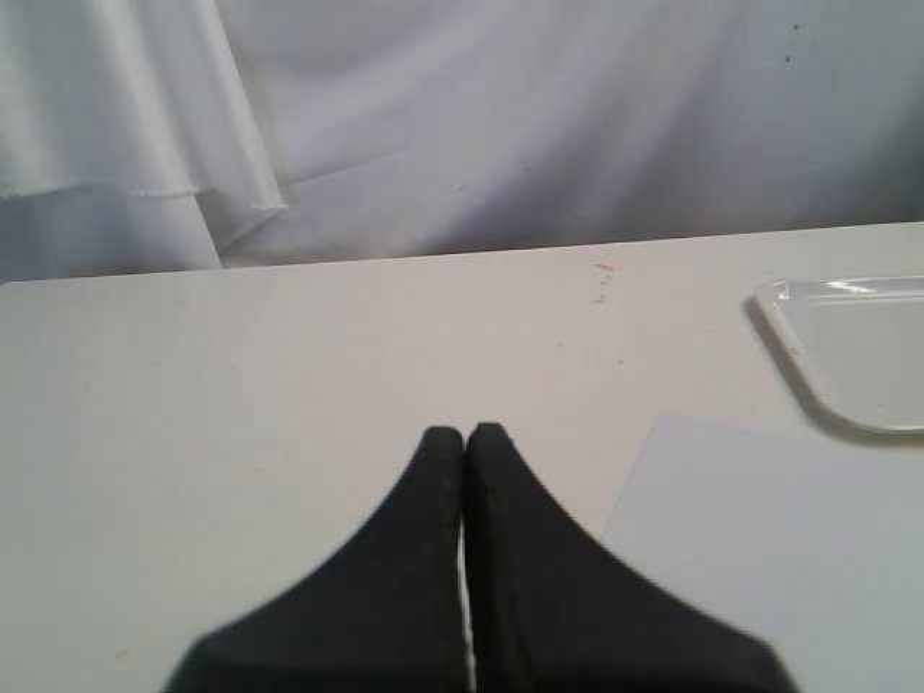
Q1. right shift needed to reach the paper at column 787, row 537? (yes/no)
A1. yes

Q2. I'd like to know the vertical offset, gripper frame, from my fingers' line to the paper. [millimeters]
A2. down 157 mm

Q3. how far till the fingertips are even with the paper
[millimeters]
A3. around 194 mm

